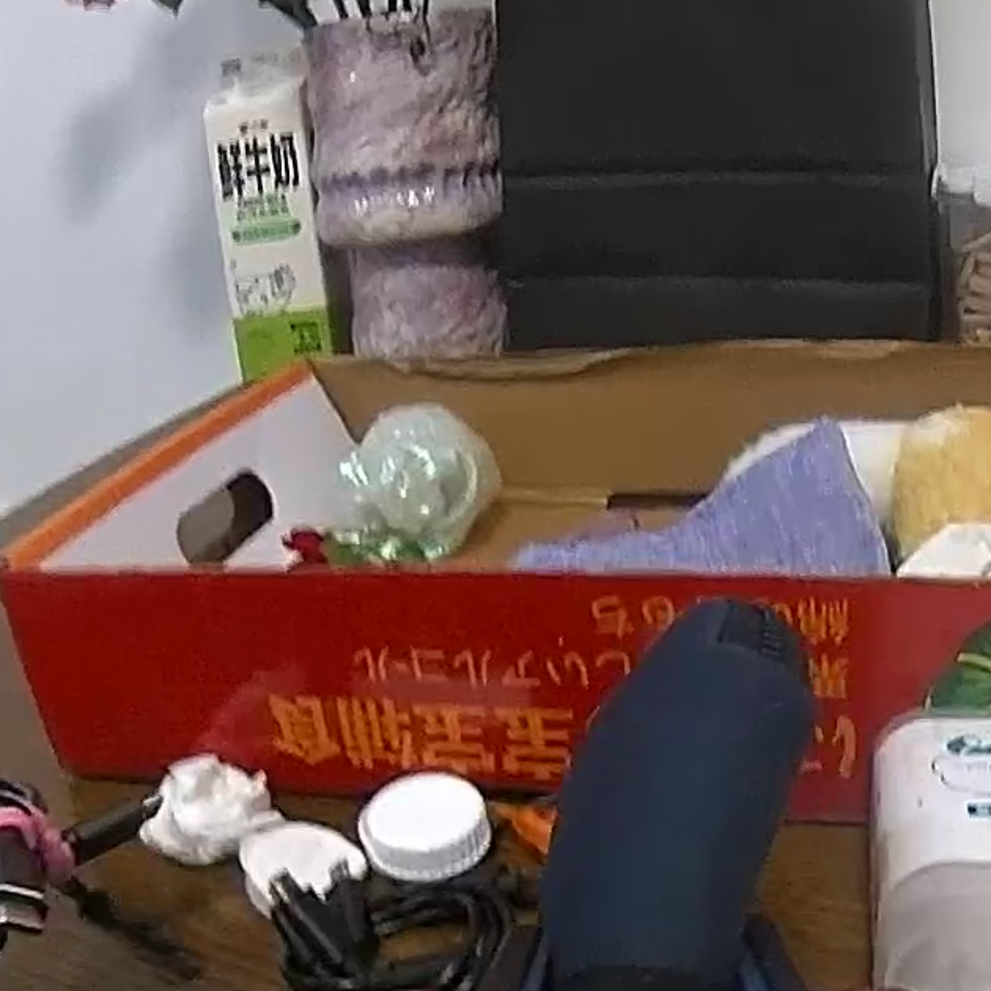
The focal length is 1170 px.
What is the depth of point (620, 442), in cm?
49.5
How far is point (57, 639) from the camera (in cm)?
31.1
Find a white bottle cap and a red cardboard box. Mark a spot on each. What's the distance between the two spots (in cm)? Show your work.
White bottle cap: pixel (422, 831), depth ≈ 27.6 cm
Red cardboard box: pixel (335, 681), depth ≈ 29.9 cm
Gap across the image ≈ 4.5 cm
Depth gap = 29.9 - 27.6 = 2.3 cm
Total distance = √(gap across the image² + depth gap²) = √(4.5² + 2.3²) = 5.1 cm
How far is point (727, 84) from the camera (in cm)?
60.2
